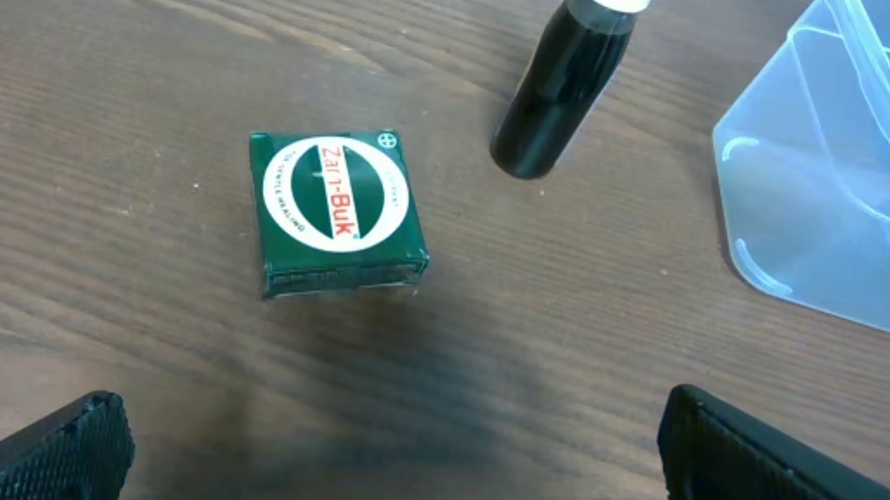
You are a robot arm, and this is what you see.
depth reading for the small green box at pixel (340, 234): 20.6 cm
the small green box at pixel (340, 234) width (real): 6.0 cm
